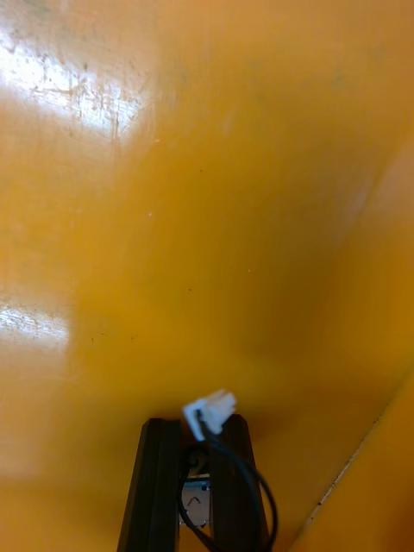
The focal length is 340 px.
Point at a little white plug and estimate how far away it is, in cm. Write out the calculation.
Pixel: (210, 409)
Opposite edges: (188, 426), (235, 403)
Size in the image = sqrt((235 - 188)^2 + (426 - 403)^2) = 52 px
Real size ≈ 1.5 cm
Distance = focal length * real size / size in the image = 340 * 1.5 / 52 = 9.8 cm
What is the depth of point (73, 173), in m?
0.073
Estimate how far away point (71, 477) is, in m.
0.106
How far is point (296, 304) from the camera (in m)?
0.089
